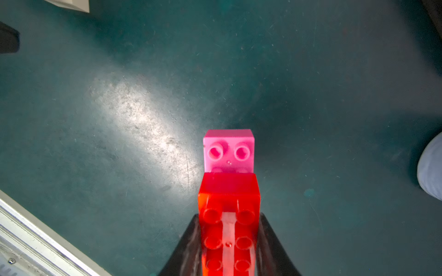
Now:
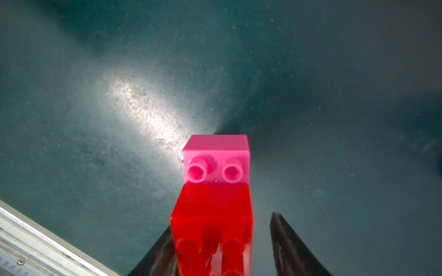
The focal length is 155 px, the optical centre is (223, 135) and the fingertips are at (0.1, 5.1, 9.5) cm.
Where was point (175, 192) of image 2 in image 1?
[179, 189]
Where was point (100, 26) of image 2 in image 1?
[130, 39]
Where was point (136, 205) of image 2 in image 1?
[140, 201]
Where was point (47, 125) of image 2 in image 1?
[67, 120]
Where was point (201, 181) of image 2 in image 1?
[218, 160]
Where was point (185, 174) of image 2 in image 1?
[206, 156]
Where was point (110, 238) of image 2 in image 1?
[110, 235]
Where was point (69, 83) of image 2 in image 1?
[95, 84]
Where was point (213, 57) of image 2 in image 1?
[223, 70]
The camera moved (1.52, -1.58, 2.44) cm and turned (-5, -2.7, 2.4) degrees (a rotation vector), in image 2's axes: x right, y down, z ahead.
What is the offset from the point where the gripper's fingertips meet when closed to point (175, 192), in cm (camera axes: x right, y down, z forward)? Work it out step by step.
Match in image 1: (179, 189)
Lens distortion: small
Corrected for the turn = (179, 189) rotated by (5, 2.7, -2.4) degrees = (190, 175)
Parallax in y = 175 - 192 = -17 px
Pixels from centre = 175 - 135 = 40 px
Depth = (focal length * move down - pixels from centre * move ahead) / parallax = (155 * (-1.58) - 40 * 2.44) / (-17) = (-244.9 - 97.6) / (-17) = -342.5 / (-17) = 20.1 cm
Right of the camera ≈ -6.4 cm
Down from the camera ≈ 6.9 cm
Offset = (right, down, depth) - fingertips = (-6.4, 6.9, 20.1) - (0.1, 5.1, 9.5) = (-6.5, 1.8, 10.6) cm
Would the fingertips close on that exact spot? no
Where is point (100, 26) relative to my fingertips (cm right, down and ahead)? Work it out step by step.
Match in image 1: (130, 39)
Lens distortion: small
Corrected for the turn = (130, 39) rotated by (5, 2.7, -2.4) degrees = (130, 26)
Parallax in x = 130 - 100 = 30 px
Pixels from centre = 130 - 223 = -93 px
Depth = (focal length * move right - pixels from centre * move ahead) / parallax = (155 * 1.52 - (-93) * 2.44) / 30 = (235.6 - (-226.92)) / 30 = 462.52 / 30 = 15.4 cm
Right of the camera ≈ -12.4 cm
Down from the camera ≈ -10.2 cm
Offset = (right, down, depth) - fingertips = (-12.4, -10.2, 15.4) - (0.1, 5.1, 9.5) = (-12.5, -15.3, 5.9) cm
Would the fingertips close on that exact spot? no
